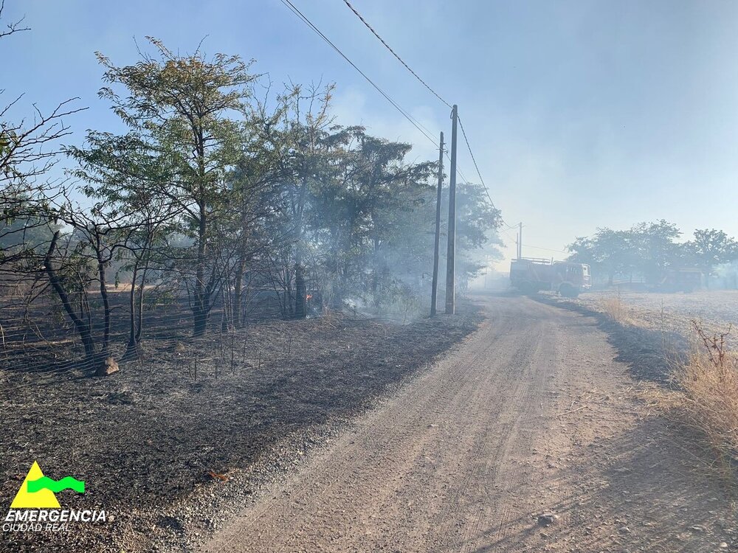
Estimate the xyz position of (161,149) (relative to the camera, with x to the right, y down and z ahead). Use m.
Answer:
(-4.03, -2.48, 7.93)

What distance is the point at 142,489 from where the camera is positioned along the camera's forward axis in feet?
11.2

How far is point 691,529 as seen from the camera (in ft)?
9.54

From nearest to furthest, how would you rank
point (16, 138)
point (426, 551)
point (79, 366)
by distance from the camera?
point (426, 551)
point (16, 138)
point (79, 366)

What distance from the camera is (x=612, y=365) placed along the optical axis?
8461mm

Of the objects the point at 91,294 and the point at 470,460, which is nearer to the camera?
the point at 470,460

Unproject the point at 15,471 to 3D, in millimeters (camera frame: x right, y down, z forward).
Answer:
(-3118, 1720, 3584)

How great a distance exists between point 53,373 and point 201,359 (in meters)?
2.23

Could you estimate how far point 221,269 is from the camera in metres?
9.09

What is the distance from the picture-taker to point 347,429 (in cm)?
496

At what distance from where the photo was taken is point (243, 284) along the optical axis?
11.8 metres

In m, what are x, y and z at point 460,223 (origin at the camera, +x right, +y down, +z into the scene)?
(7.61, -4.46, 33.94)

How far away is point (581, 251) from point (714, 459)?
2507 inches

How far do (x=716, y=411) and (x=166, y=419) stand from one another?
6185mm

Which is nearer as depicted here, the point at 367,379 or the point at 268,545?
the point at 268,545

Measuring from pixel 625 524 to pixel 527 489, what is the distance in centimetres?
74

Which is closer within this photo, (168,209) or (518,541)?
(518,541)

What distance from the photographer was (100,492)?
3.32 metres

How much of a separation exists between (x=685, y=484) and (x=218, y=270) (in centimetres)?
825

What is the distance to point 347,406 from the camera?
5.78 m

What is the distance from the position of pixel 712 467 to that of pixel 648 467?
51 cm

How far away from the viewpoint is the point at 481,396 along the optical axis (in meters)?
6.32

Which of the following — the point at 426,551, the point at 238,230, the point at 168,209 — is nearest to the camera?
the point at 426,551
